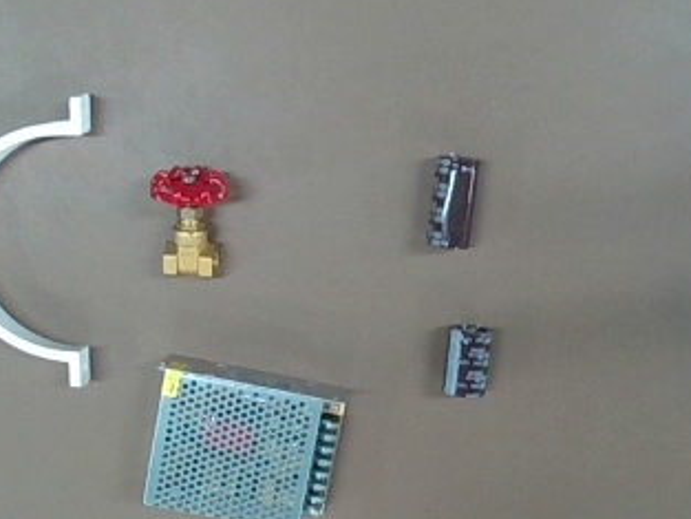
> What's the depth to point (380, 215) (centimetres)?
About 60.2 cm.
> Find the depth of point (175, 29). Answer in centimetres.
About 58.8 cm.
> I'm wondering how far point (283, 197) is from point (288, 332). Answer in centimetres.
About 9.6 cm.
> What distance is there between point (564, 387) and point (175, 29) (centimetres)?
About 37.1 cm.
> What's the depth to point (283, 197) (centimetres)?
About 60.1 cm.
